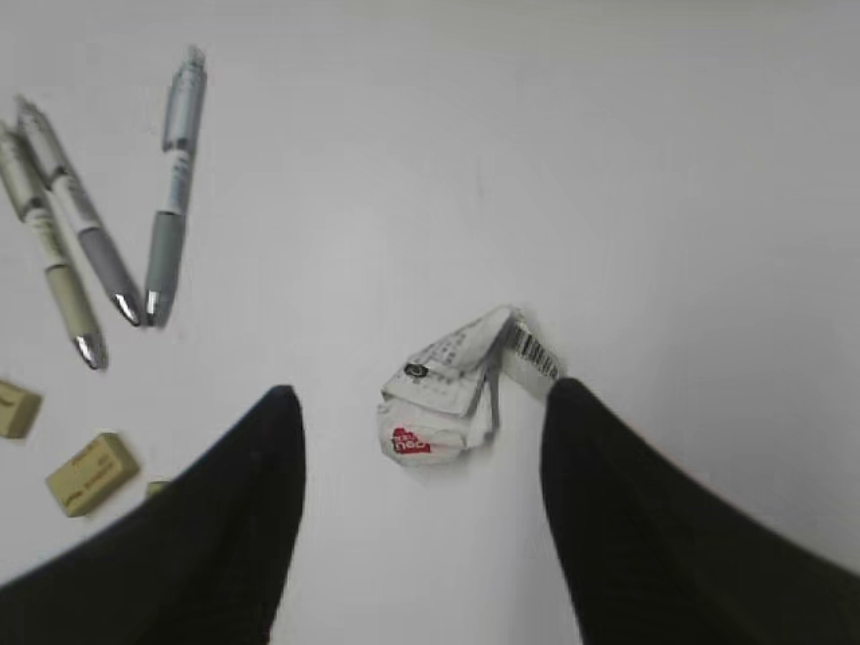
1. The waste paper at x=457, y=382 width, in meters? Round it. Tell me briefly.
About 0.05 meters across.
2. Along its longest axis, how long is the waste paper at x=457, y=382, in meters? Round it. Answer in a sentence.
It's 0.08 meters long.
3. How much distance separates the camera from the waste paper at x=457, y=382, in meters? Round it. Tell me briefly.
Around 0.27 meters.
